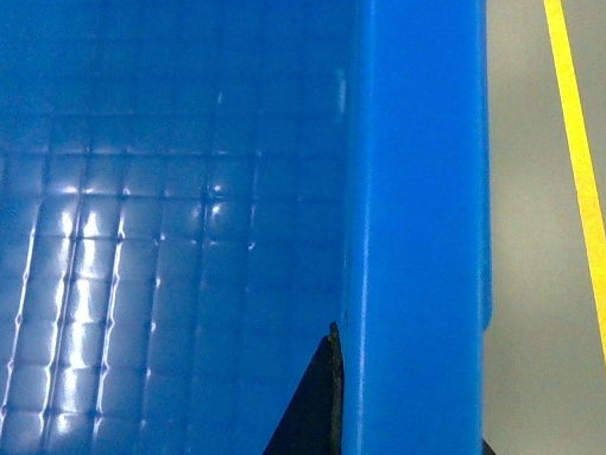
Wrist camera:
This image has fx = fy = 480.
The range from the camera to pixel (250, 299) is 21.5 cm.
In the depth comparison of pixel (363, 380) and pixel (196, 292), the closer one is pixel (363, 380).
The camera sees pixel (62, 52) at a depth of 24.6 cm.
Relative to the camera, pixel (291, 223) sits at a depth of 21.9 cm.
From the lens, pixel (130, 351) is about 21.6 cm away.
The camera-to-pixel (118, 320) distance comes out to 22.0 cm.
